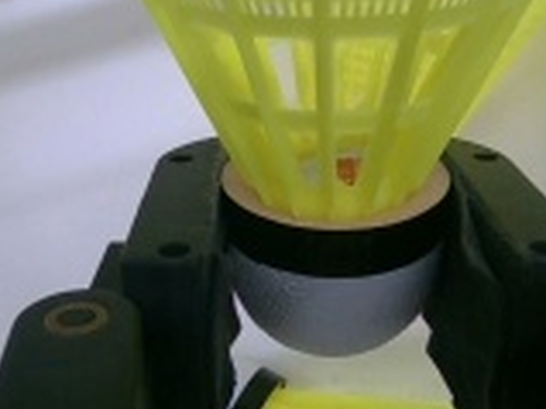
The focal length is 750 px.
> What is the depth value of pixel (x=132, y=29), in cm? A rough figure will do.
19 cm
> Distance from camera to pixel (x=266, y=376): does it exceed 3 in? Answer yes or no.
yes
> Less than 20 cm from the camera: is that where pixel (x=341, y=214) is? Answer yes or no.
yes
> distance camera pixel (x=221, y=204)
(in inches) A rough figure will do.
4 in
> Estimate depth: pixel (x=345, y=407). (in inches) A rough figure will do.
7 in
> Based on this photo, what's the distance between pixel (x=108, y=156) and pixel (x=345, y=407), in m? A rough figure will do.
0.09 m
